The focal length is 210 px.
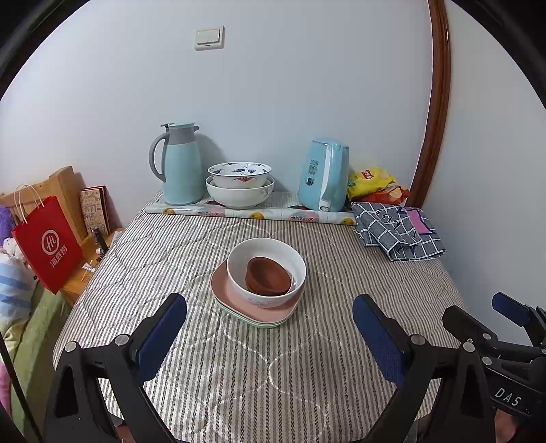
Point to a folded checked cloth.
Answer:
(399,232)

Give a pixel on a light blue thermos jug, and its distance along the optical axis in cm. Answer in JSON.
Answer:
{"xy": [179, 164], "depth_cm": 51.6}

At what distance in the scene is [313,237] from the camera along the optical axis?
50.8 centimetres

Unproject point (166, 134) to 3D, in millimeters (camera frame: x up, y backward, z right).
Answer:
(280, -472, -281)

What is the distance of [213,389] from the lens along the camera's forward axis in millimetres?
221

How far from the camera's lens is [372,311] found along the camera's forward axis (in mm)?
90

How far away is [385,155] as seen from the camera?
63.6cm

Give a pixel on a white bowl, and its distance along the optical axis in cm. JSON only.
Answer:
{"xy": [239, 273], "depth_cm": 32.1}

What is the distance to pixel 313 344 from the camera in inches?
11.36

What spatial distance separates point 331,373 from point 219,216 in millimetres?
448

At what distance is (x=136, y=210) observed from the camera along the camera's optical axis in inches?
28.87

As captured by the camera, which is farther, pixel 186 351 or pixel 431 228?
pixel 431 228

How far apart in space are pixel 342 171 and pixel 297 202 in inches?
6.98

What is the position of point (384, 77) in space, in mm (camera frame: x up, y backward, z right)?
(532, -465, 381)

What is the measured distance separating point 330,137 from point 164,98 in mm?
560

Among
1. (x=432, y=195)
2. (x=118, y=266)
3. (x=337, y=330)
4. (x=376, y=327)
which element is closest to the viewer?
(x=376, y=327)

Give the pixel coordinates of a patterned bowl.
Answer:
(239, 174)

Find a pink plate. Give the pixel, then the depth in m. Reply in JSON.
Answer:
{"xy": [222, 290], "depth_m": 0.324}

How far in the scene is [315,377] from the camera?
24.6 centimetres

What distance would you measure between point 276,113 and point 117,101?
572 millimetres

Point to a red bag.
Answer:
(48, 245)

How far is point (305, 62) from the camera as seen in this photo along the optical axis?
0.46 meters

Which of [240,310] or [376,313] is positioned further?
[240,310]
